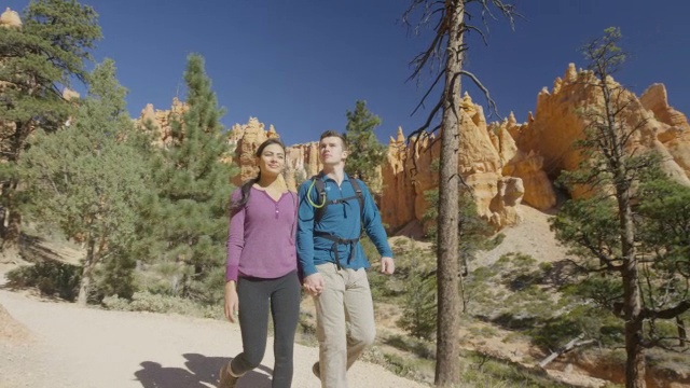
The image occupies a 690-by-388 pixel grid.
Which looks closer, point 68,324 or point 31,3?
point 68,324

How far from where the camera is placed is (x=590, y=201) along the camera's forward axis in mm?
11844

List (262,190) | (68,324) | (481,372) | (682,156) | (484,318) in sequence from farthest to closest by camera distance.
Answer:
1. (682,156)
2. (484,318)
3. (481,372)
4. (68,324)
5. (262,190)

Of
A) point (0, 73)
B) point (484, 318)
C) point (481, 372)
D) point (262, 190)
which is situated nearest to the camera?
point (262, 190)

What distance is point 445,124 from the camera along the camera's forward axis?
697 cm

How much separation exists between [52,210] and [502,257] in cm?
3317

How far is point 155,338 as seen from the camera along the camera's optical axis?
6371mm

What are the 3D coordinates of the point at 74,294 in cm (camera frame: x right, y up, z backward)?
(-1077, -402, -1485)

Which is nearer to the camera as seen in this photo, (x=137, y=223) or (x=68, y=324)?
(x=68, y=324)

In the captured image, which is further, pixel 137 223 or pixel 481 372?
pixel 137 223

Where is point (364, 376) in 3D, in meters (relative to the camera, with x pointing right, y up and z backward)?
(0.28, -2.57, -5.24)

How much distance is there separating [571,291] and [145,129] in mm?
20682

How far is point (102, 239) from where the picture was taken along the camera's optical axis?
1270 cm

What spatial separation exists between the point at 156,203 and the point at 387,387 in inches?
438

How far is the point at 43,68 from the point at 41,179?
8219 mm

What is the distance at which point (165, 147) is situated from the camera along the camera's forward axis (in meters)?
15.3

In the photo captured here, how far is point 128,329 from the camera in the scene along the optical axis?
705cm

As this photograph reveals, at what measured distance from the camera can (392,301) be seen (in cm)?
2830

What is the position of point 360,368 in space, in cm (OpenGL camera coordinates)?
(24, -263, -563)

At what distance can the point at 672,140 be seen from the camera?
37875 mm

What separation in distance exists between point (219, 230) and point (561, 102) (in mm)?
42930

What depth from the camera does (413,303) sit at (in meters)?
19.4

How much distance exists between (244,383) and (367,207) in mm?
2661
